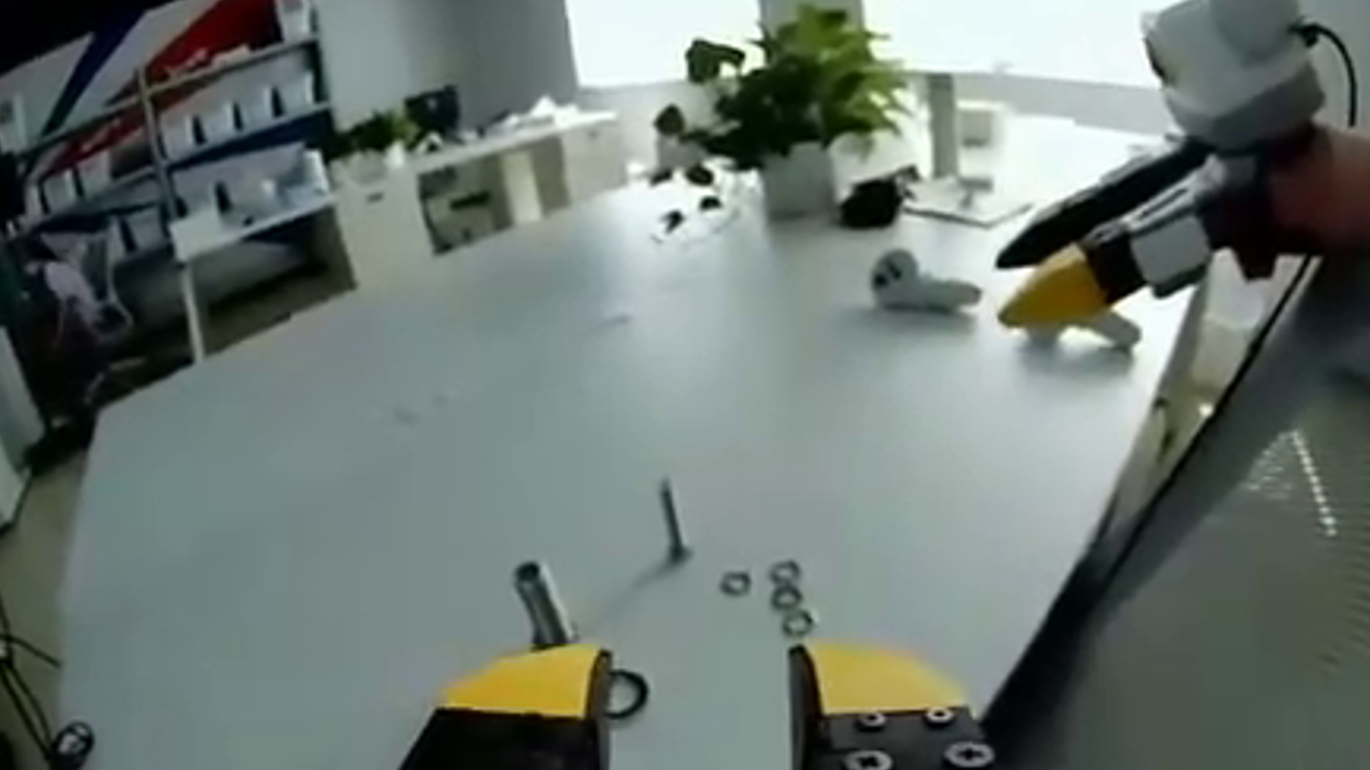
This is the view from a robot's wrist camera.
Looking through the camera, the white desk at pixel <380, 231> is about 284 centimeters away.
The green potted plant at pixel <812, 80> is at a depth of 96 centimeters.
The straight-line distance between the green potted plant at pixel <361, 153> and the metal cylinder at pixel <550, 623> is 346 centimeters.
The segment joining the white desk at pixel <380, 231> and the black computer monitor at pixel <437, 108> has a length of 122 centimeters.
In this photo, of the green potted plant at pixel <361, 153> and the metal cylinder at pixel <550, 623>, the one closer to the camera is the metal cylinder.
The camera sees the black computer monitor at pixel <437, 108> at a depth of 365 centimeters.
